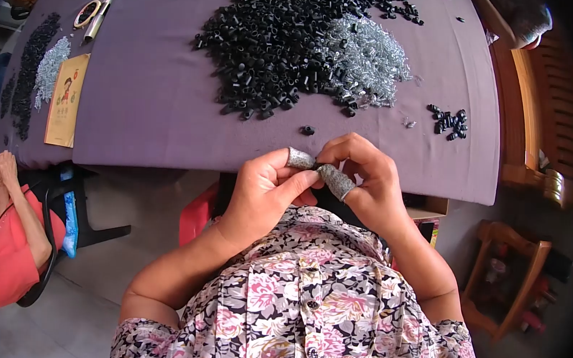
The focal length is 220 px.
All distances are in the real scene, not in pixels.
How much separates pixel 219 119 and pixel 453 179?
411mm

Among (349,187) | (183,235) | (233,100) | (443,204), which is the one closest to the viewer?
(349,187)

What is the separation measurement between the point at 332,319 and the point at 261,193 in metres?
0.144

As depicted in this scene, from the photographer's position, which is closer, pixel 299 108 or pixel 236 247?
pixel 236 247

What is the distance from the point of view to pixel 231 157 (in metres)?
0.298

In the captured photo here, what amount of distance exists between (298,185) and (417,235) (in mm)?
163

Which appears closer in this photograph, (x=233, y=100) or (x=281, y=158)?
(x=281, y=158)

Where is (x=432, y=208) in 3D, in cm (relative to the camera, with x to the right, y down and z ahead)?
(62.7, 10.6, 78.6)

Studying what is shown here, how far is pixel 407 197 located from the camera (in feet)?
2.741

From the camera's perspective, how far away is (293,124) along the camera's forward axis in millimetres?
299

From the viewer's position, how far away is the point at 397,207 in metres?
0.216

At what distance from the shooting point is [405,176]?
1.040 ft

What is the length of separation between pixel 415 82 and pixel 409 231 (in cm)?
25.2

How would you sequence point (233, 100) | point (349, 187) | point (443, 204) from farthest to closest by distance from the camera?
point (443, 204), point (233, 100), point (349, 187)

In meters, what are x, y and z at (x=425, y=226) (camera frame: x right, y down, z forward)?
(0.585, 0.181, 0.772)

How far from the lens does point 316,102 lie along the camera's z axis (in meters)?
0.297

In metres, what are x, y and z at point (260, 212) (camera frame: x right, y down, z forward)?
(-0.026, 0.033, 0.218)

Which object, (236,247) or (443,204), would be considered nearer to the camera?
(236,247)

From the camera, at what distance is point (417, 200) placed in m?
0.840

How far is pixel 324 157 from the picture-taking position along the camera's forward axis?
0.237m

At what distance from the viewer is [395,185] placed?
212mm

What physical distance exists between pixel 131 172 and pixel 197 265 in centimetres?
85.4

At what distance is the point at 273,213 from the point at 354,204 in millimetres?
85
